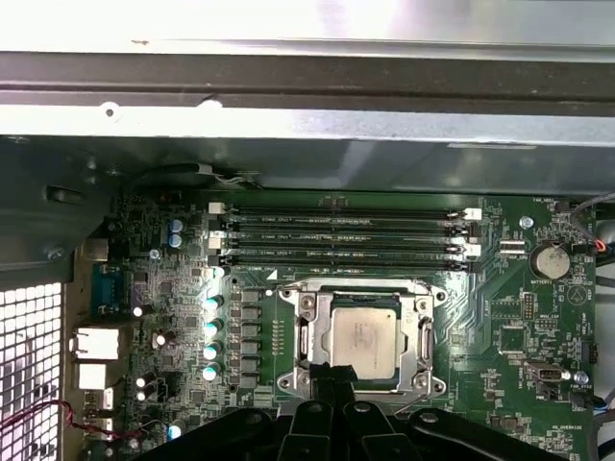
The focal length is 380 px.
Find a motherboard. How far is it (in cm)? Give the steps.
Location: (454, 300)
Edge pixels: (130, 323), (593, 325)
Size in the image = sqrt((593 - 130)^2 + (325 - 323)^2) = 463 px
Actual size: about 28.1 cm
Depth = focal length * actual size / size in the image = 380 * 28.1 / 463 = 23.1 cm
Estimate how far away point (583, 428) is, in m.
0.230
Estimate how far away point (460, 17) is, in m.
0.249
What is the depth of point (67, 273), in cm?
20.1
